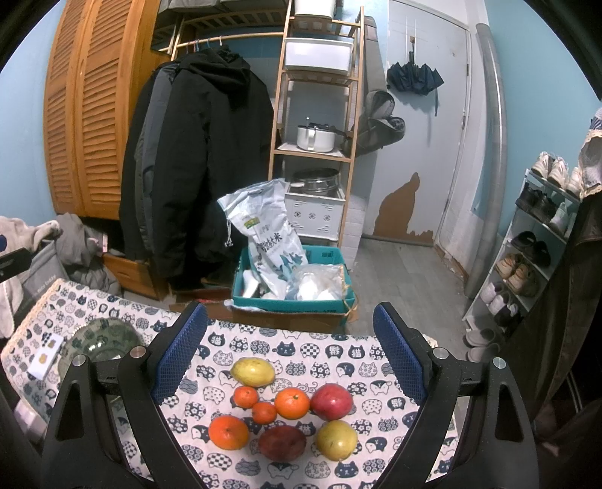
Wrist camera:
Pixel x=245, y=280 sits 723 millimeters from the camera.
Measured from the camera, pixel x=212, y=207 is 691 millimeters away.
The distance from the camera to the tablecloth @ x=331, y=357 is 444 millimeters.
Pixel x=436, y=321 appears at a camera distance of 1007 millimeters.
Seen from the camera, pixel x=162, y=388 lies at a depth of 62 millimeters.
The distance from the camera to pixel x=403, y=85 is 1094 millimeters.
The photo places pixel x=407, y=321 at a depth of 1016 millimeters.
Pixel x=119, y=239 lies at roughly 976 millimeters from the camera.
